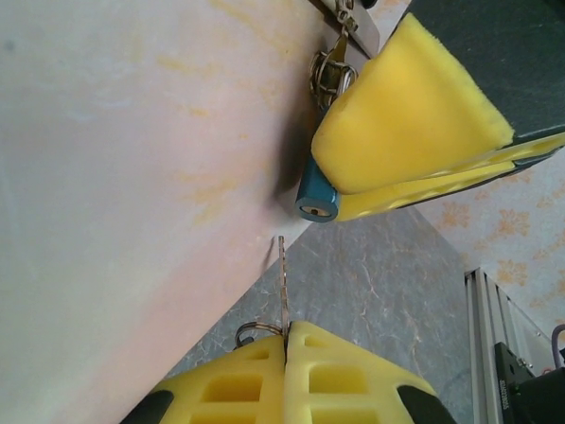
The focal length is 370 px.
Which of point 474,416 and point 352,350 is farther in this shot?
point 474,416

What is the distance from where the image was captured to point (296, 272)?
0.31 meters

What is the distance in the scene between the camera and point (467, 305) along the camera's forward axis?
55.2cm

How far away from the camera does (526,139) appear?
77mm

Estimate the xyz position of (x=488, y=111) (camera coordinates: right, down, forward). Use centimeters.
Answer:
(4.3, -2.1, 7.7)

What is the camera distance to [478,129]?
0.08 meters

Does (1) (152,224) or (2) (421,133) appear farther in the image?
(2) (421,133)

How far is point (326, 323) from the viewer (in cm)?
29.5

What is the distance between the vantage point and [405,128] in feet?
0.26

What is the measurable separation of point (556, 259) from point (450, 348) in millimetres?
369

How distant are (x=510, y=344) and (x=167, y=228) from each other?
0.61 m

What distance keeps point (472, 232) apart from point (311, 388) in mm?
688

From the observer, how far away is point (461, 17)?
82 mm

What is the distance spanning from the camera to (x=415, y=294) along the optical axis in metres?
0.43

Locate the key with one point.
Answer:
(282, 282)

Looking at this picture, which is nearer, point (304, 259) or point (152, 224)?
point (152, 224)

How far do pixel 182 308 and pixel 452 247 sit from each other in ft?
2.21

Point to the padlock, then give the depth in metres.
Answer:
(314, 193), 0.087 metres

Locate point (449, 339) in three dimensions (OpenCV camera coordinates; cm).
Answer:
(18.6, 14.2, 41.5)

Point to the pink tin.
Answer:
(115, 168)
